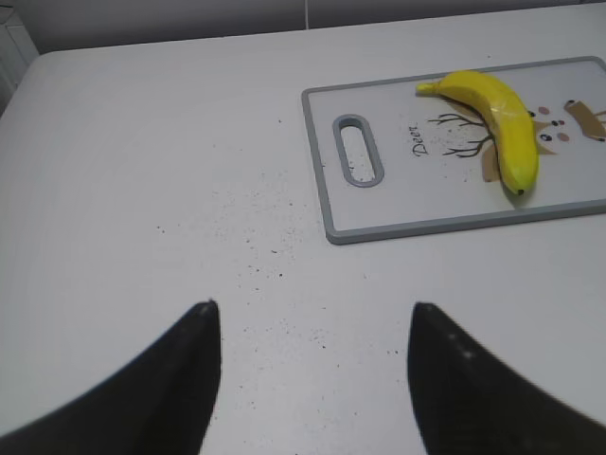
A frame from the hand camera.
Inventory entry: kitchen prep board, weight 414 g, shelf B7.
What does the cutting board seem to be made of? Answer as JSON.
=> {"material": "plastic"}
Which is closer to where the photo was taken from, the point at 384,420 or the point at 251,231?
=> In this photo, of the point at 384,420 and the point at 251,231, the one closer to the camera is the point at 384,420.
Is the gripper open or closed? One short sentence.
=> The gripper is open.
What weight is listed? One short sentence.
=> The listed weight is 414 g.
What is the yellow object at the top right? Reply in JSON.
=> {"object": "banana"}
